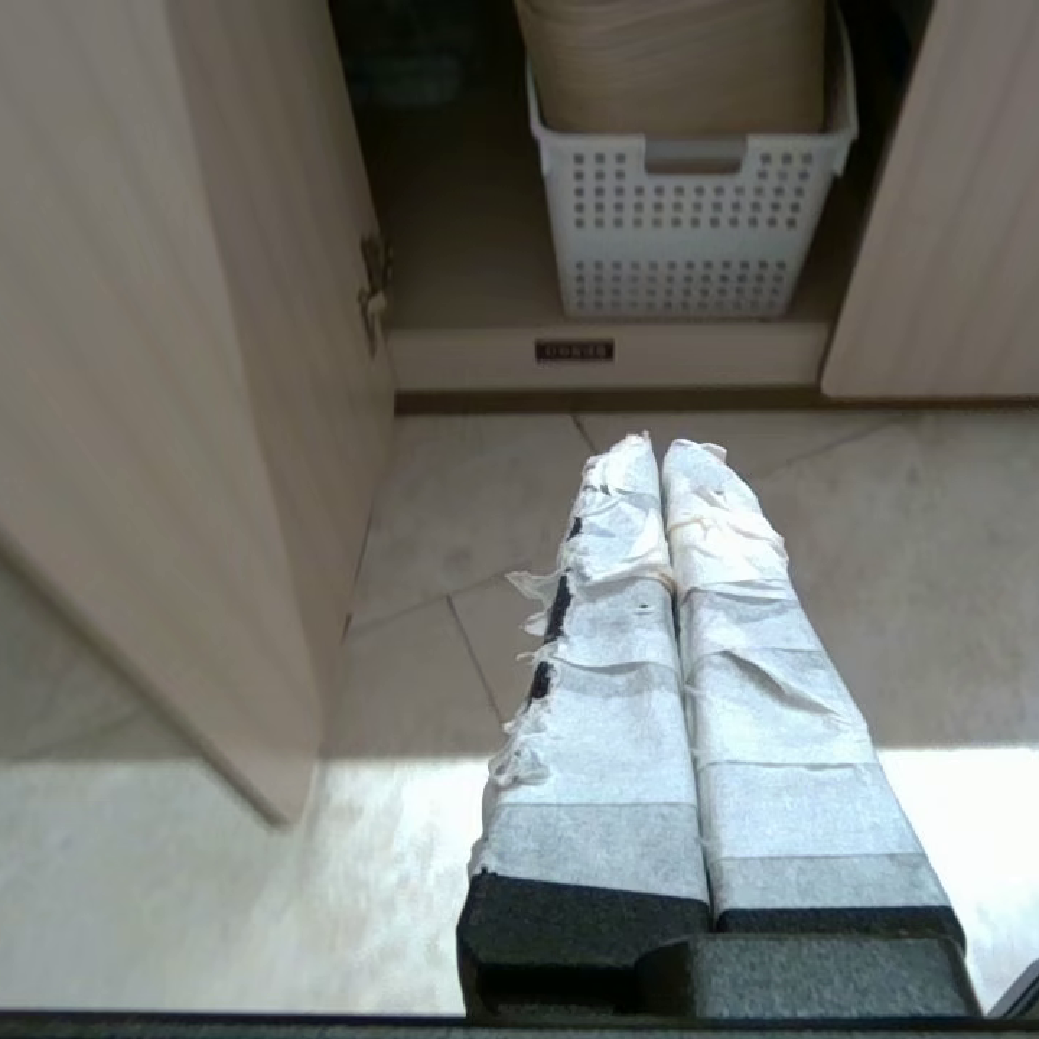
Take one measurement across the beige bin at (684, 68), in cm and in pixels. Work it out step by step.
True span ≈ 23.2 cm
Edges: (533, 68), (823, 68)
Span in the image = 823 - 533 = 290 px
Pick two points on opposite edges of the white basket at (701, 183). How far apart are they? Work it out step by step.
True span ≈ 24.4 cm
Edges: (549, 208), (845, 160)
Span in the image = √((845 - 549)² + (208 - 160)²) = 300 px
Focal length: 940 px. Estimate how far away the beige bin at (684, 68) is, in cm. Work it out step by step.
Depth = focal length × true span / span in the image = 940 × 23.2 / 290 = 75.2 cm
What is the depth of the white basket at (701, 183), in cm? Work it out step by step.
Depth = focal length × true span / span in the image = 940 × 24.4 / 300 = 76.5 cm
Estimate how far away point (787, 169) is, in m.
0.750
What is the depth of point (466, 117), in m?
1.080
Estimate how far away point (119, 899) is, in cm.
68.7
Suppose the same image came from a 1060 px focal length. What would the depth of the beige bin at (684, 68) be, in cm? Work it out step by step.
Depth = focal length × true span / span in the image = 1060 × 23.2 / 290 = 84.8 cm
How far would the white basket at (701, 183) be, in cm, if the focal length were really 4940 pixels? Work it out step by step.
Depth = focal length × true span / span in the image = 4940 × 24.4 / 300 = 401.8 cm
